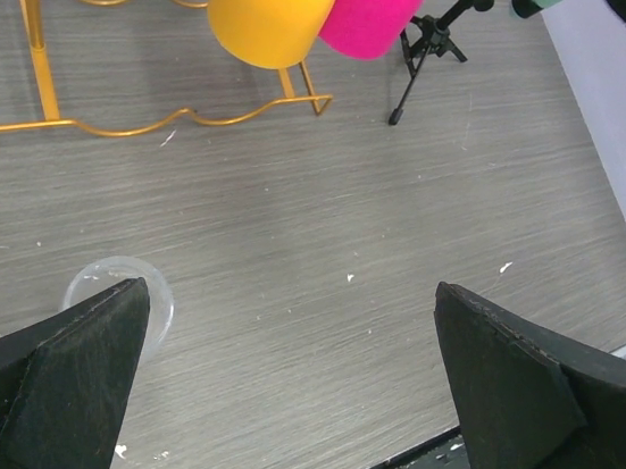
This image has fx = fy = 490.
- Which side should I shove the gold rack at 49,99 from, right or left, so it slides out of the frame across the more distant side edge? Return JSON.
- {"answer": "left"}
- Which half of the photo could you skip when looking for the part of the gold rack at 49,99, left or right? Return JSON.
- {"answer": "right"}
